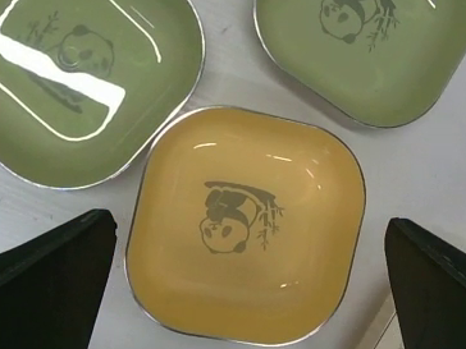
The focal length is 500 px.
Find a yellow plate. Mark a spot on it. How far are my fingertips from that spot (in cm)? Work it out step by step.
Where the fingertips would meet: pixel (247, 224), depth: about 14.9 cm
Yellow plate: pixel (249, 215), depth: about 34.4 cm
Ahead = object depth - fingertip depth = 34.4 - 14.9 = 19.5 cm
Right of the fingertips: about -0.7 cm
Down from the fingertips: about 1.6 cm
Straight-line distance = sqrt(ahead^2 + right^2 + down^2) = sqrt(19.5^2 + (-0.7)^2 + 1.6^2) = 19.6 cm
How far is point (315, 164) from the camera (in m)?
0.343
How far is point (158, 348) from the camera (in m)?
0.336
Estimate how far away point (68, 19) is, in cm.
30.8
